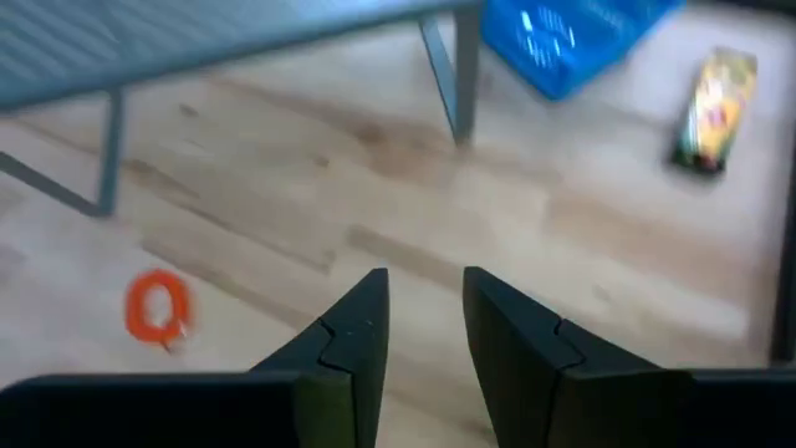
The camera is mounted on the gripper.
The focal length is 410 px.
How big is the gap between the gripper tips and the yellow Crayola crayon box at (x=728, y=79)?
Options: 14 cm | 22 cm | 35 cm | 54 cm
35 cm

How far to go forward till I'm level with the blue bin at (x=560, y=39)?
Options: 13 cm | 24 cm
24 cm

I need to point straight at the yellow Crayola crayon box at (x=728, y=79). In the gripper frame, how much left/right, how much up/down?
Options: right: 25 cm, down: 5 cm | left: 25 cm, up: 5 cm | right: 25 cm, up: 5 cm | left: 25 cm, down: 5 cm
right: 25 cm, up: 5 cm

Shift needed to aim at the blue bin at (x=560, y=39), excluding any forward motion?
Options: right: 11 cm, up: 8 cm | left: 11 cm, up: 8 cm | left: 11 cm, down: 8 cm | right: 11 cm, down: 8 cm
right: 11 cm, up: 8 cm

